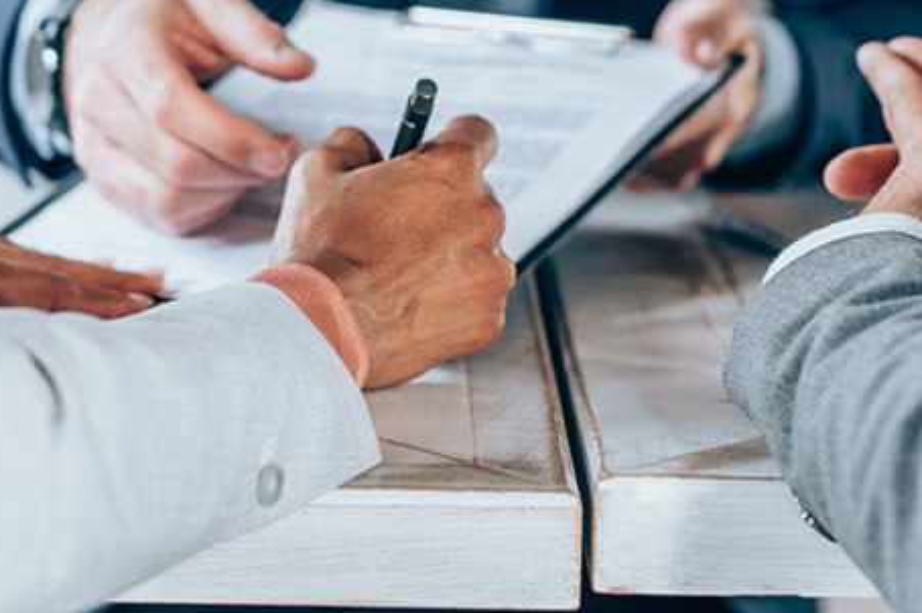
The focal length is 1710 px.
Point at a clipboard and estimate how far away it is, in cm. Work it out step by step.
Location: (368, 80)
Opposite edges: (9, 228), (740, 59)
Apparent span = sqrt((740 - 9)**2 + (228 - 59)**2) = 750 px
Physical span ~ 30.9 cm
Distance = focal length * physical span / apparent span = 1710 * 30.9 / 750 = 70.5 cm
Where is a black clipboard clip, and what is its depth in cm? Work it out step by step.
Location: (510, 31)
Opposite edges: (397, 23), (632, 39)
Apparent span = sqrt((632 - 397)**2 + (39 - 23)**2) = 236 px
Physical span ~ 10.8 cm
Distance = focal length * physical span / apparent span = 1710 * 10.8 / 236 = 78.3 cm
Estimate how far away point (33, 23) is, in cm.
79.9
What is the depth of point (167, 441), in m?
0.483
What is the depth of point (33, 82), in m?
0.791
